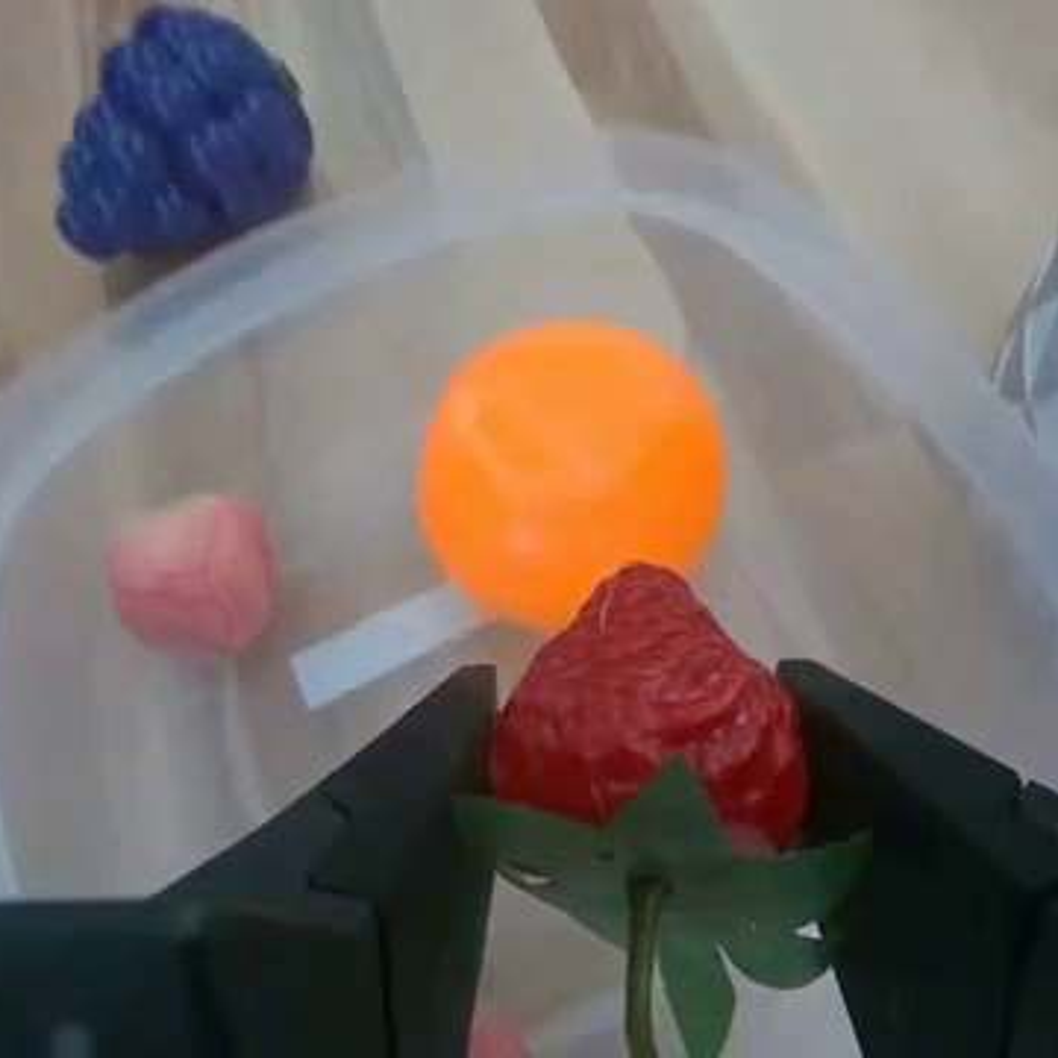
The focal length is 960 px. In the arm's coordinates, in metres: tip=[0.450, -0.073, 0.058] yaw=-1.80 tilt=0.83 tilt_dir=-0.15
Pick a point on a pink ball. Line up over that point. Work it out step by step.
Pink ball: at (186, 562)
Where the gripper would land: (638, 696)
Offset right in the image: about -0.079 m
Offset up in the image: about 0.040 m
Image right, in the arm's axes = (cos(yaw), sin(yaw)) = (cos(-1.80), sin(-1.80)) = (-0.227, -0.974)
Image up, in the arm's axes = (-sin(yaw), cos(yaw)) = (0.974, -0.227)
Move = offset right * image right + offset up * image up = -0.079 * (-0.227, -0.974) + 0.040 * (0.974, -0.227) = (0.057, 0.068) m
New position = tip + move = (0.450, -0.073) + (0.057, 0.068) = (0.507, -0.005) m
Length of the move = sqrt(0.057^2 + 0.068^2) = 0.089 m
Lined up to begin with (within 0.02 m)? 0.089 >= 0.02, so no
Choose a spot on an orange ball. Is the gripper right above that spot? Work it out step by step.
Orange ball: at (574, 465)
Where the gripper would land: (638, 696)
Offset right in the image: about -0.008 m
Offset up in the image: about 0.043 m
Image right, in the arm's axes = (cos(yaw), sin(yaw)) = (cos(-1.80), sin(-1.80)) = (-0.227, -0.974)
Image up, in the arm's axes = (-sin(yaw), cos(yaw)) = (0.974, -0.227)
Move = offset right * image right + offset up * image up = -0.008 * (-0.227, -0.974) + 0.043 * (0.974, -0.227) = (0.044, -0.002) m
New position = tip + move = (0.450, -0.073) + (0.044, -0.002) = (0.494, -0.075) m
Length of the move = sqrt(0.044^2 + (-0.002)^2) = 0.044 m
Lined up (within 0.02 m)? 0.044 >= 0.02, so no
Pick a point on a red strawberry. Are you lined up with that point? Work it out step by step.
Red strawberry: at (639, 692)
Where the gripper would land: (638, 696)
Offset right in the image: about -0.001 m
Offset up in the image: about -0.006 m
Image right, in the arm's axes = (cos(yaw), sin(yaw)) = (cos(-1.80), sin(-1.80)) = (-0.227, -0.974)
Image up, in the arm's axes = (-sin(yaw), cos(yaw)) = (0.974, -0.227)
Move = offset right * image right + offset up * image up = -0.001 * (-0.227, -0.974) + (-0.006) * (0.974, -0.227) = (-0.006, 0.002) m
New position = tip + move = (0.450, -0.073) + (-0.006, 0.002) = (0.444, -0.071) m
Length of the move = sqrt((-0.006)^2 + 0.002^2) = 0.006 m
Lined up (within 0.02 m)? 0.006 < 0.02, so yes
